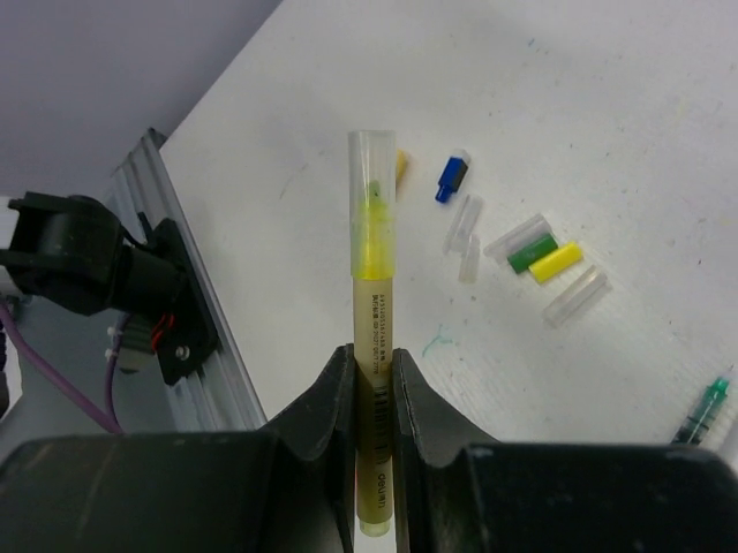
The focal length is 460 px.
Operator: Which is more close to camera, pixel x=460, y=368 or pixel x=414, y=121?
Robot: pixel x=460, y=368
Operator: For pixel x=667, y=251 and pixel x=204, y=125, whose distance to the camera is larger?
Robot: pixel x=204, y=125
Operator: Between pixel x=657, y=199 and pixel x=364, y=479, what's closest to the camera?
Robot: pixel x=364, y=479
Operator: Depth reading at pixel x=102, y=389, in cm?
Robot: 49.7
